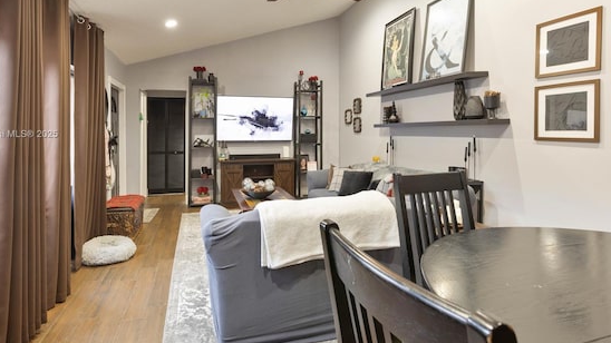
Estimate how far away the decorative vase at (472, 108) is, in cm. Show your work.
Endpoints: (474, 95), (474, 119)
Actual span ≈ 22.5 cm
Span in pixels = 119 - 95 = 24 px
Focal length ≈ 330 px
Depth = focal length × actual span / span in pixels = 330 × 22.5 / 24 = 309.4 cm
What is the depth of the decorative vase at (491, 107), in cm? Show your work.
Endpoints: (491, 93), (491, 119)
Actual span ≈ 23.5 cm
Span in pixels = 119 - 93 = 26 px
Depth = focal length × actual span / span in pixels = 330 × 23.5 / 26 = 298.3 cm
